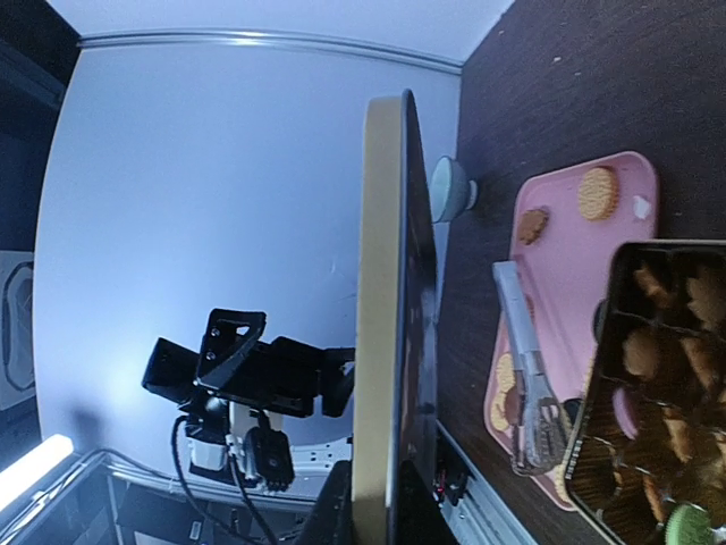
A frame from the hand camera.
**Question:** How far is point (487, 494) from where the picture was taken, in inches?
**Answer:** 16.6 inches

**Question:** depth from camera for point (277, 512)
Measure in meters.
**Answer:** 0.735 meters

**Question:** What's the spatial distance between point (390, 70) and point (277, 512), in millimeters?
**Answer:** 1020 millimeters

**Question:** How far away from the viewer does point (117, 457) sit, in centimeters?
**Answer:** 70.0 centimeters

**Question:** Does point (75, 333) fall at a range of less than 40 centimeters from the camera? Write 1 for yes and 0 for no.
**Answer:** 0

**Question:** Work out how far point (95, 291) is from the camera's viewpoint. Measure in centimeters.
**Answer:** 69.4 centimeters

